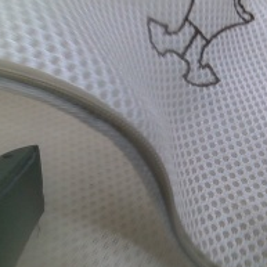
In this image, the depth of the small line drawing located at 198,37 is roughly twenty centimetres.
Measured point to point, the small line drawing located at 198,37 and the point at 193,52 are one centimetre apart.
The z-distance from the camera to the point at 214,22 is twenty centimetres.
The camera sees the point at 169,36 at a depth of nineteen centimetres.
